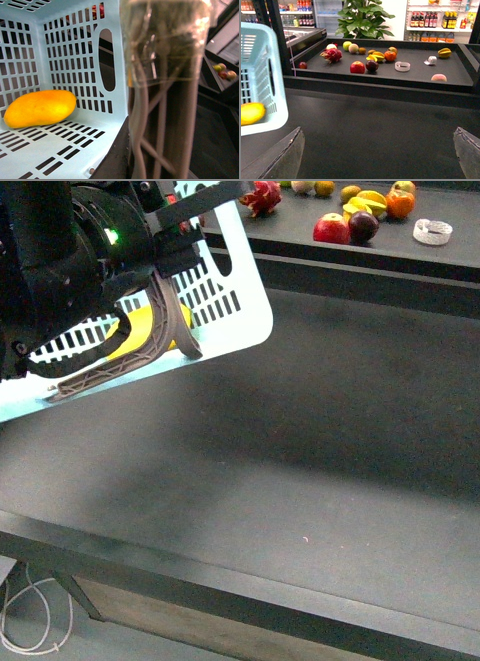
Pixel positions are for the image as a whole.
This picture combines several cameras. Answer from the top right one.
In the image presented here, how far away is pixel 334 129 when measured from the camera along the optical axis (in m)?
0.736

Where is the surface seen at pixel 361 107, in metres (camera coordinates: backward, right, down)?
(-0.862, 0.003, 0.087)

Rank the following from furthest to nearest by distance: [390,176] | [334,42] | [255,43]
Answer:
[334,42], [390,176], [255,43]

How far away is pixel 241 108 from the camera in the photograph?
0.486 meters

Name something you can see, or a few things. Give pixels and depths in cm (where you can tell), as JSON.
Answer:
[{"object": "red apple", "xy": [357, 66], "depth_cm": 115.0}, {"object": "starfruit", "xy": [443, 52], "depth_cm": 137.3}, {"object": "dragon fruit", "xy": [330, 54], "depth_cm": 131.2}, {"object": "orange fruit", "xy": [390, 54], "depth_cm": 133.5}, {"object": "basket", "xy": [253, 37], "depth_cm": 45.1}, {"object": "raised back shelf", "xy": [415, 77]}]

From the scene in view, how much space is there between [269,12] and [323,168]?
77.4 centimetres

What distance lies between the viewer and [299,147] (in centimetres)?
9.1

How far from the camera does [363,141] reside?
68.4cm

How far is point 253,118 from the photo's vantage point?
0.489 meters

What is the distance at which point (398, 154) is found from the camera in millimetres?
629

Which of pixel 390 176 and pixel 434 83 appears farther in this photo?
pixel 434 83

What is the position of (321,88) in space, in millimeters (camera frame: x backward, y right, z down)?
(-975, -204, -5)

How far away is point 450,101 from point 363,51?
32.51 inches

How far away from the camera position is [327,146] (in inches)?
26.10

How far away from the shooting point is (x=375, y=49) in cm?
158.3

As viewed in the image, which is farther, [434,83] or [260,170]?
[434,83]

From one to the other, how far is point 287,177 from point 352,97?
85.9 cm

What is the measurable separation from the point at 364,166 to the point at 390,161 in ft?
0.283
